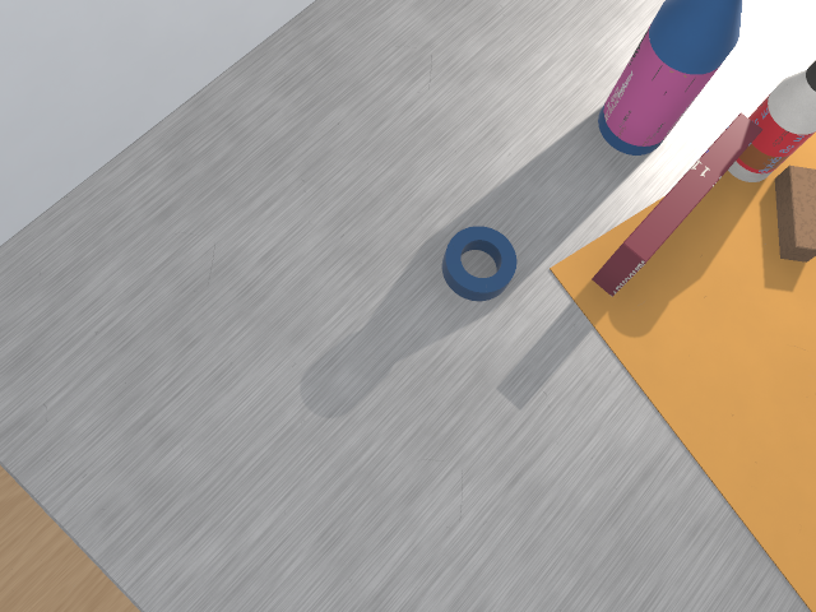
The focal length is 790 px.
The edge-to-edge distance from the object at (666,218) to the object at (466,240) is 6.4cm.
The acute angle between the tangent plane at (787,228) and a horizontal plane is 90 degrees.
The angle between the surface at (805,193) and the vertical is 90 degrees.
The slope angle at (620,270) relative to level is 90 degrees.
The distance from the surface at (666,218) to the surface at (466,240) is 14.8cm.
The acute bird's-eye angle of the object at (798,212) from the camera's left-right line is 84 degrees.
